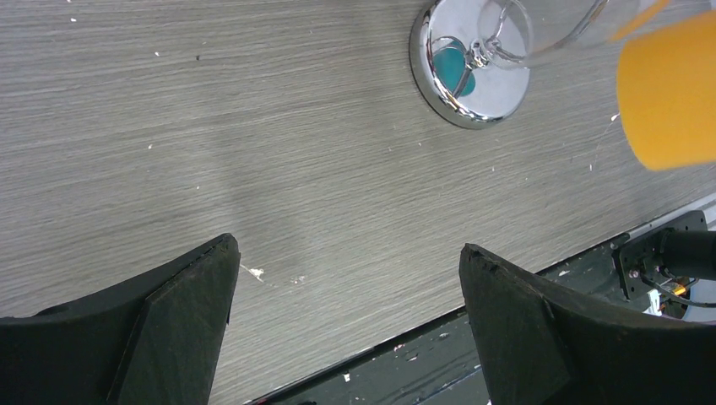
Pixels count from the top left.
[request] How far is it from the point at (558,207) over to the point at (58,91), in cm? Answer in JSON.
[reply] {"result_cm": 49.8}
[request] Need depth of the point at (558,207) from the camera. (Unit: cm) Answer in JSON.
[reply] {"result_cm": 43.9}
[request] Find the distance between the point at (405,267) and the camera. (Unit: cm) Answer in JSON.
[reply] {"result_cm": 35.7}
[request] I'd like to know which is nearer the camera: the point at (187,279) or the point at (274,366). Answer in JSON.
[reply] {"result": "point at (187,279)"}
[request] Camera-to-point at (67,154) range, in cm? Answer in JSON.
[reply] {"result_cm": 25.7}
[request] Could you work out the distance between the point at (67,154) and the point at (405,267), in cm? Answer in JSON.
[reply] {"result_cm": 29.0}
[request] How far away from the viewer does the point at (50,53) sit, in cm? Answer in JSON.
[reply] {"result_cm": 25.5}
